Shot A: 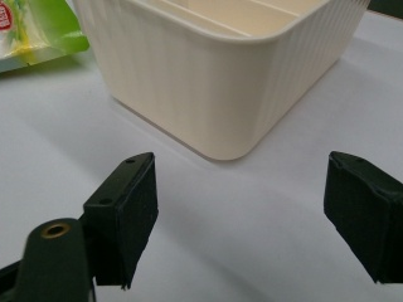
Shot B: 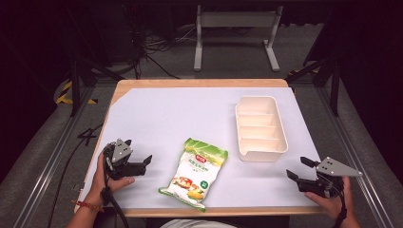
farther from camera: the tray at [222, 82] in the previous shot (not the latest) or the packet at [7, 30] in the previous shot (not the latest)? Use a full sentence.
Measured from the camera, the farther of the tray at [222, 82] in the previous shot (not the latest) and the packet at [7, 30] in the previous shot (not the latest) is the packet.
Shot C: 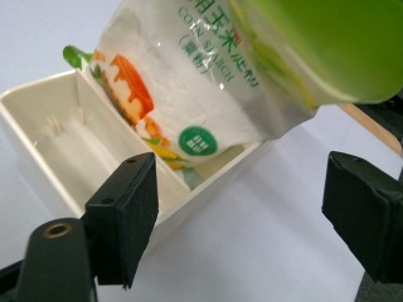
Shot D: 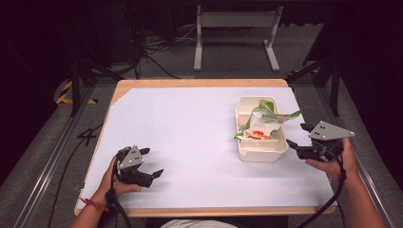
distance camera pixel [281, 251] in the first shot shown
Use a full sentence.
The picture puts pixel [281, 251] in the first shot shown at a depth of 15.1 cm.
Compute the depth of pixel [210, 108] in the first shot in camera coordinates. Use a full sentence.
Pixel [210, 108] in the first shot is at a depth of 15.3 cm.
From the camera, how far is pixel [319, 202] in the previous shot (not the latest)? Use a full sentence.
Pixel [319, 202] in the previous shot (not the latest) lies at roughly 28.9 cm from the camera.
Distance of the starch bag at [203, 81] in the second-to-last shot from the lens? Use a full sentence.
The camera is separated from the starch bag at [203, 81] in the second-to-last shot by 15.8 cm.
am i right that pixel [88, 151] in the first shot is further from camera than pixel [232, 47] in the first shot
Yes.
